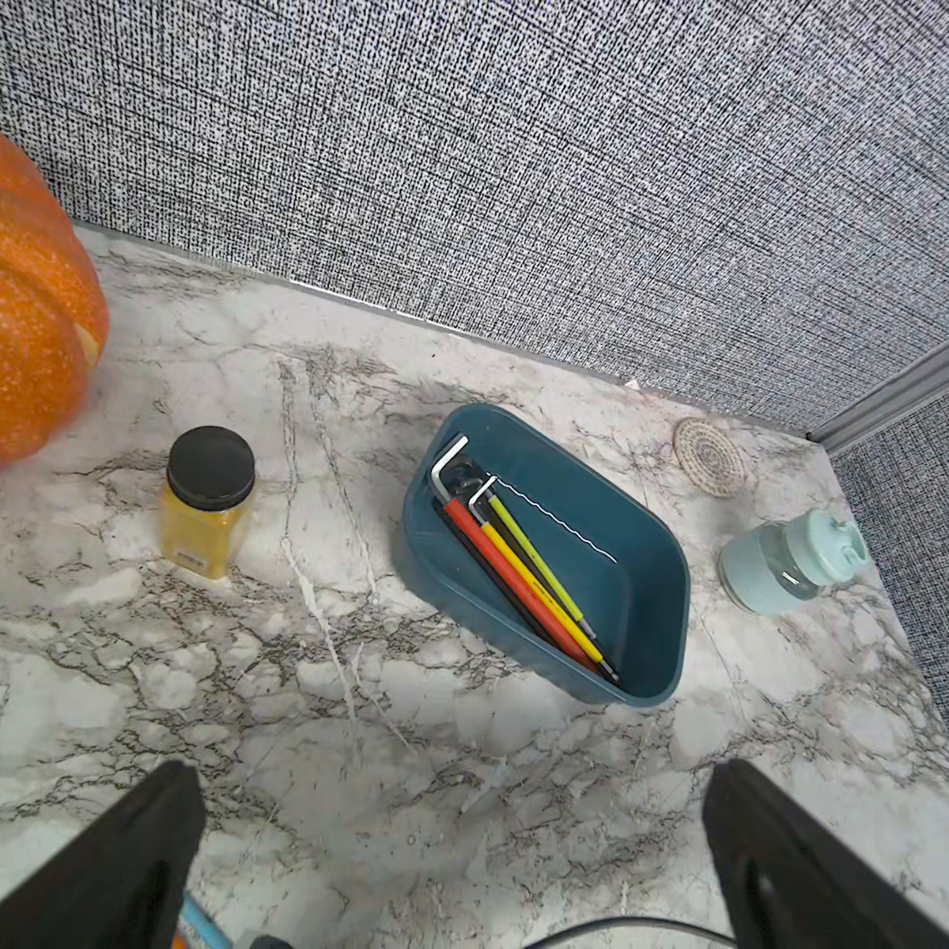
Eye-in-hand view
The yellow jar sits 0.223 meters from the gripper's fingertips.
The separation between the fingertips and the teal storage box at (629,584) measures 0.432 meters.
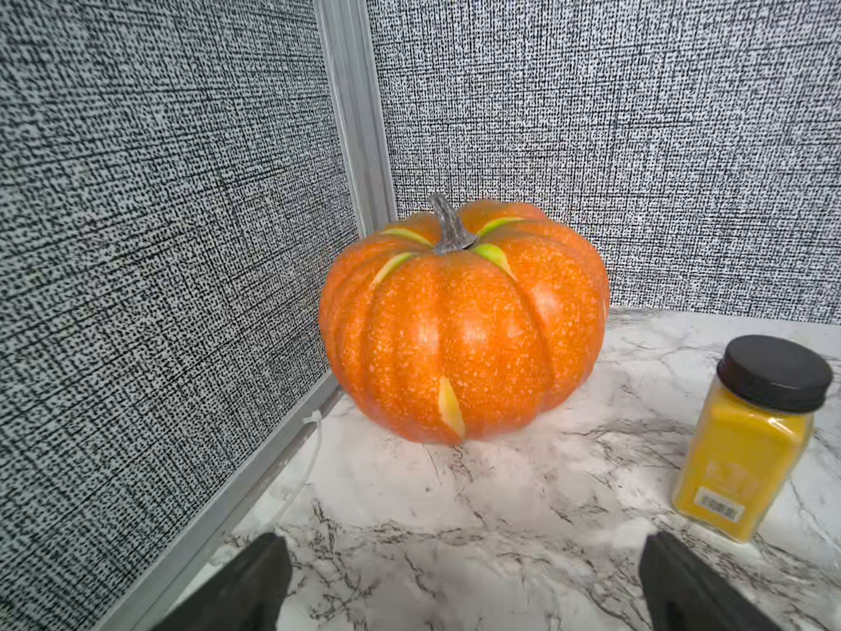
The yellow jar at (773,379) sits 0.167 meters from the gripper's fingertips.
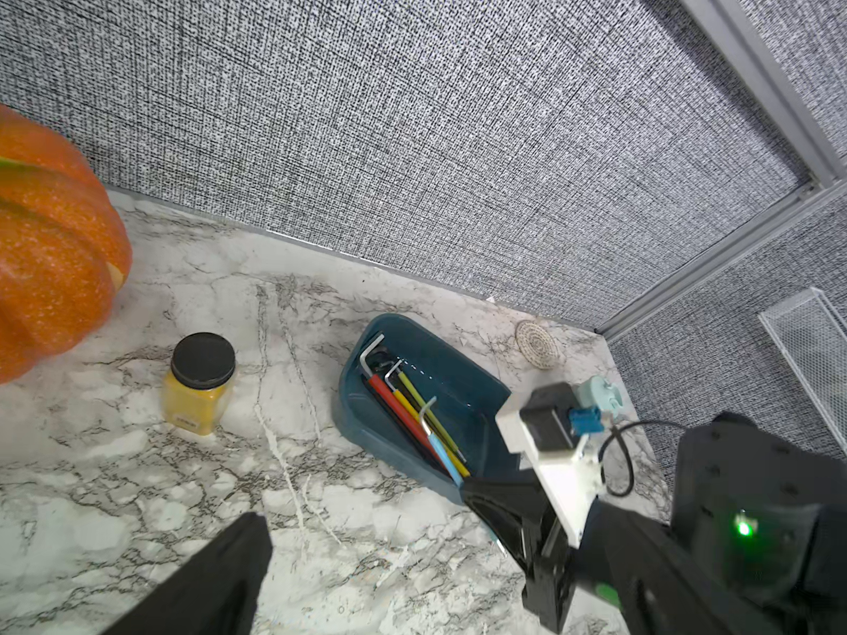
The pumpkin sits 0.323 meters from the gripper's fingertips.
